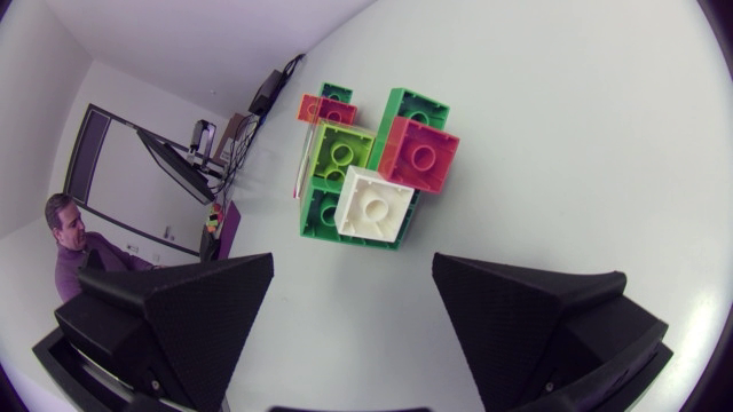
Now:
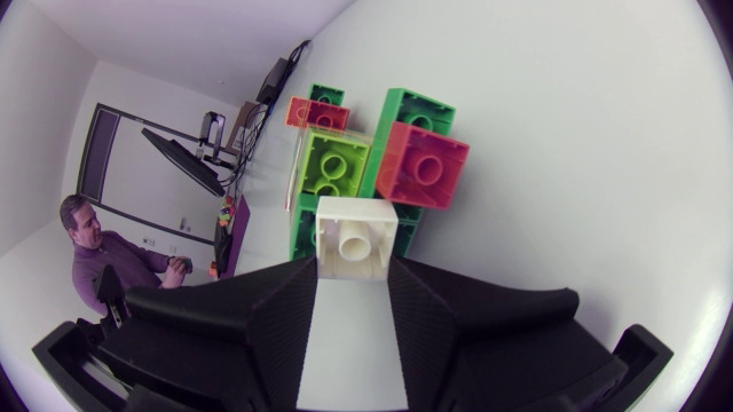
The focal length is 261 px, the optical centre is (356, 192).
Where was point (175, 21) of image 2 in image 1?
[175, 26]
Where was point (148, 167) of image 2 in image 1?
[135, 173]
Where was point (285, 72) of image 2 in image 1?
[279, 84]
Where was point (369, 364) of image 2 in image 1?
[363, 334]
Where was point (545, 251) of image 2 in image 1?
[513, 210]
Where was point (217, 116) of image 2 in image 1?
[208, 124]
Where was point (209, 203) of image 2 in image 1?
[194, 212]
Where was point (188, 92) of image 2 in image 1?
[179, 100]
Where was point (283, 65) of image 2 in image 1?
[277, 77]
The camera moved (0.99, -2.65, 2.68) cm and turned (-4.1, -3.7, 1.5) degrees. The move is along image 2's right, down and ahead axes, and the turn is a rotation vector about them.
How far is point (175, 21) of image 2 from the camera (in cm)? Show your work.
In image 1: (175, 26)
Lens distortion: too large to triangulate
Depth ~ 72.0 cm
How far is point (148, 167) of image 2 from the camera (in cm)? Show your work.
In image 1: (135, 173)
Lens distortion: too large to triangulate
Depth ~ 204.1 cm
